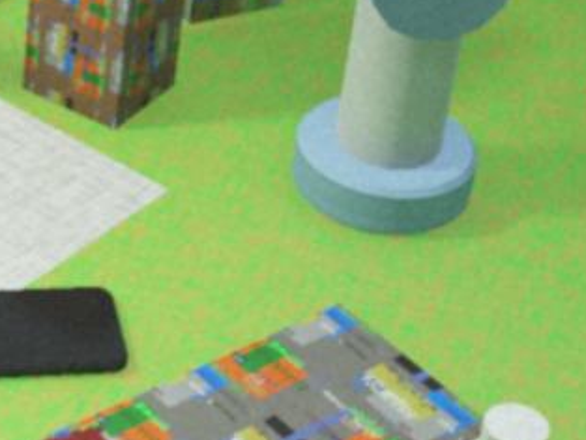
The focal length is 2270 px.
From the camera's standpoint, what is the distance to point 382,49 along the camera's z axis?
4.436 ft

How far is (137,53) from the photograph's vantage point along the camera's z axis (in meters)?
1.439

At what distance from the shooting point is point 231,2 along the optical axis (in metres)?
1.579

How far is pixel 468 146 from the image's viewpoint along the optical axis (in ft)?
4.688

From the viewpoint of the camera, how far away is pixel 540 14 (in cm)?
164.1

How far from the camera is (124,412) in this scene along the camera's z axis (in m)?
1.224

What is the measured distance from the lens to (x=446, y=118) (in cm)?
140.4

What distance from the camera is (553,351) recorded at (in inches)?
52.47

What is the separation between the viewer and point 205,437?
1217 mm
